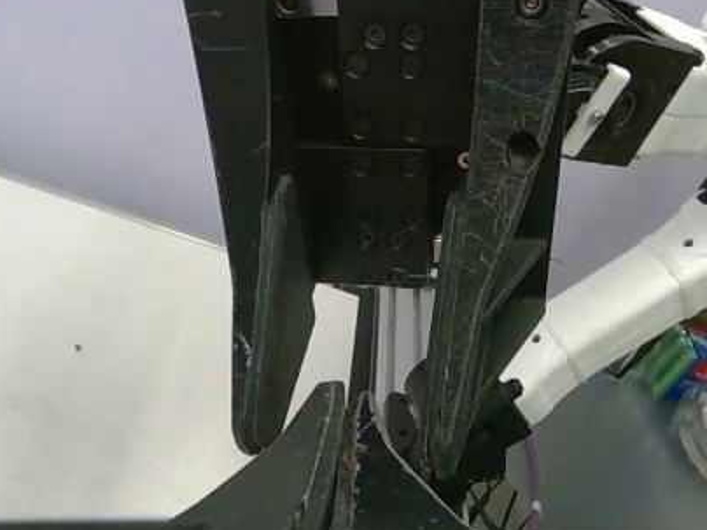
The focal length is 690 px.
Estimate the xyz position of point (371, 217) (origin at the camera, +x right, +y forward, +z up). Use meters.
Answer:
(0.005, 0.186, 0.012)

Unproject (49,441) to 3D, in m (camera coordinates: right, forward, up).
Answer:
(-0.218, 0.486, -0.127)

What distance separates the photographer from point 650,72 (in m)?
0.286

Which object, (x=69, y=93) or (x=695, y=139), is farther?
(x=69, y=93)

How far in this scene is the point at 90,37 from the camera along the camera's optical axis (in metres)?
0.673

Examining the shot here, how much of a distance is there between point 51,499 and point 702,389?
0.672m

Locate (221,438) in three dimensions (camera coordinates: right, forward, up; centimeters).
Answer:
(-10.5, 54.1, -13.8)

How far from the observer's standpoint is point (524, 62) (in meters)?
0.151

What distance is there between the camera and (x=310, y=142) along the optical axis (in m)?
0.183

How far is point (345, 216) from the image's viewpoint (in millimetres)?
188

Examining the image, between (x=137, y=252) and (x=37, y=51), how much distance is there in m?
0.215

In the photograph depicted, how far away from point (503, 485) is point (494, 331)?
473mm

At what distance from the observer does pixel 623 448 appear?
2.317 ft

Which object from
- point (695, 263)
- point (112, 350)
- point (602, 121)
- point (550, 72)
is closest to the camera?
point (550, 72)

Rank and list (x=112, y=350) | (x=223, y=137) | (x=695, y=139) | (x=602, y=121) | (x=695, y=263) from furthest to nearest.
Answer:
(x=112, y=350), (x=695, y=263), (x=695, y=139), (x=602, y=121), (x=223, y=137)

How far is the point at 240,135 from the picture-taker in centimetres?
17.6

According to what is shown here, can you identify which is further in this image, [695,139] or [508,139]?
[695,139]

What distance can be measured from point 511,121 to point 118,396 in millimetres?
462

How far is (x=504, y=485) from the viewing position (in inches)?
23.80

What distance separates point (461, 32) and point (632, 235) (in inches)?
26.00

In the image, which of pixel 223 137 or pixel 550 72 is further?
pixel 223 137

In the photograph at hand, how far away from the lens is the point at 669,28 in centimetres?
31.6
